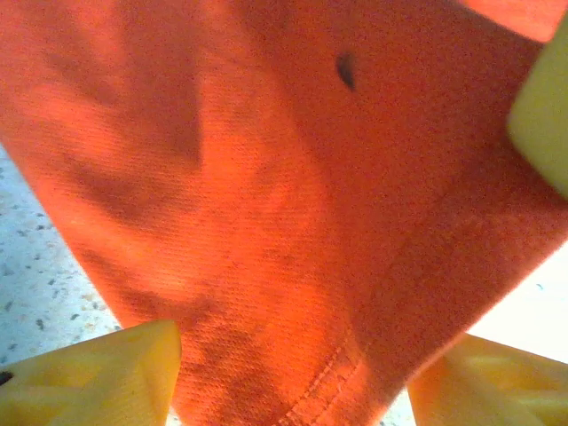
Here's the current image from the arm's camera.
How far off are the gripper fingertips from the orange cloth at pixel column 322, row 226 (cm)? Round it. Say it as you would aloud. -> Four centimetres
